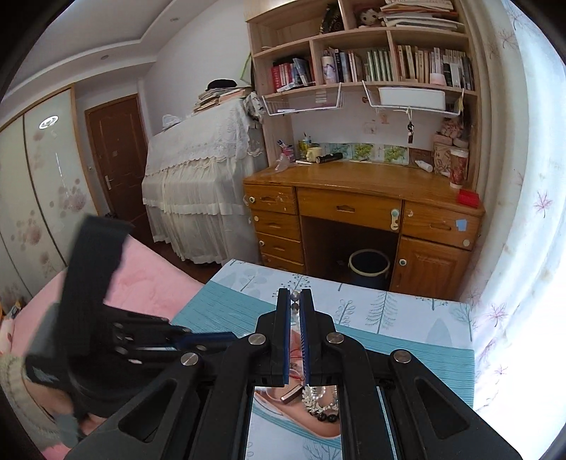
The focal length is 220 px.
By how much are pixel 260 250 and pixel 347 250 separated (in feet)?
1.965

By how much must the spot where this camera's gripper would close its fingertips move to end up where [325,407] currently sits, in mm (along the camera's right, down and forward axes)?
(51, 226, 145)

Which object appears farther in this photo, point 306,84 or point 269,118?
point 269,118

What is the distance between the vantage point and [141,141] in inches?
97.08

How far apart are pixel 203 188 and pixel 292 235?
0.655 metres

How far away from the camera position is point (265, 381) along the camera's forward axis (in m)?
0.067

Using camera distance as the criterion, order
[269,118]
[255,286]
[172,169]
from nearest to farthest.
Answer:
[255,286]
[269,118]
[172,169]

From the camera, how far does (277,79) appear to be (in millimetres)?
1114

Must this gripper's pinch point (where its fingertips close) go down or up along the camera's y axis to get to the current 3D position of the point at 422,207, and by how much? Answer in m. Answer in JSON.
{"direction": "up", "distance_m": 0.179}

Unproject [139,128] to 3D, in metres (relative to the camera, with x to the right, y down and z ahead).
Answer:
(-2.348, -1.770, 2.364)

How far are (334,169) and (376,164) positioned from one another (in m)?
0.282

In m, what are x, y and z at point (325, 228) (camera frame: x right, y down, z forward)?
(0.204, -0.093, 1.341)

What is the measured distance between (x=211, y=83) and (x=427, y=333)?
1853 millimetres

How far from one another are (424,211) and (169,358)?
2.952 ft

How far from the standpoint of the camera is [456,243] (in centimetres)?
72.4

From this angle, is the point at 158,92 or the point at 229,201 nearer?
the point at 229,201

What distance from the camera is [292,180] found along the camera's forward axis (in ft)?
3.481

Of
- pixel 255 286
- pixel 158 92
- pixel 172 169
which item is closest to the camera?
pixel 255 286

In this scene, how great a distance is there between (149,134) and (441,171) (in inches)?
140.15

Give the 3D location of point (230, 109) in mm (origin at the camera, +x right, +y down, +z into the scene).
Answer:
(-391, -844, 1141)

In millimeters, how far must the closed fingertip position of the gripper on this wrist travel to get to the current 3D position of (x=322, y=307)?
378

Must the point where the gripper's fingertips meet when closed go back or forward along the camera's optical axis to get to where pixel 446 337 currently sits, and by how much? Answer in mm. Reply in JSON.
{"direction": "forward", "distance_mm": 215}

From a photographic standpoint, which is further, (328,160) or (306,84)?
(328,160)

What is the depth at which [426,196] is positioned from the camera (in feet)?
2.489

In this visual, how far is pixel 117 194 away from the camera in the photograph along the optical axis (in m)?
2.368

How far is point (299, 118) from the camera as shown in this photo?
4.427 feet

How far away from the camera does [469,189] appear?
0.733 metres
